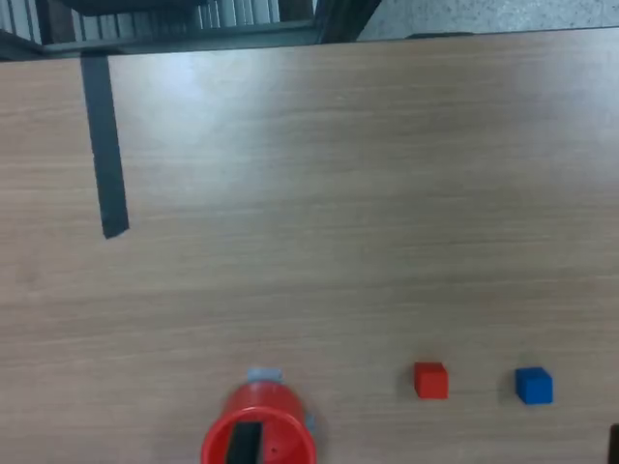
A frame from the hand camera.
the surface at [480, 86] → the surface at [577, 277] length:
199 mm
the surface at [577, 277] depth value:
553 mm
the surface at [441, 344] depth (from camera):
559 mm
